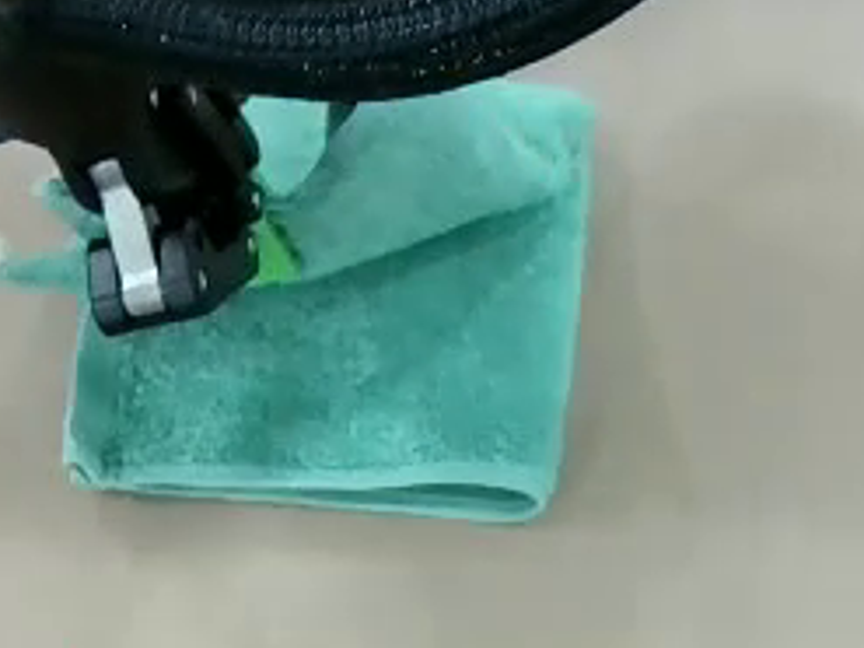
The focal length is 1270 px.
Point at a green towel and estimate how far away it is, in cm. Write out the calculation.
Pixel: (393, 380)
Opposite edges: (311, 503), (341, 126)
Apparent span = sqrt((341 - 311)^2 + (503 - 126)^2) = 378 px
Physical span: about 12.8 cm
Depth = focal length * physical span / apparent span = 1270 * 12.8 / 378 = 43.0 cm
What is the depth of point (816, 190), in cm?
45.9
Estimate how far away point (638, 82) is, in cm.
49.4
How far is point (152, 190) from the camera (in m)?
0.28
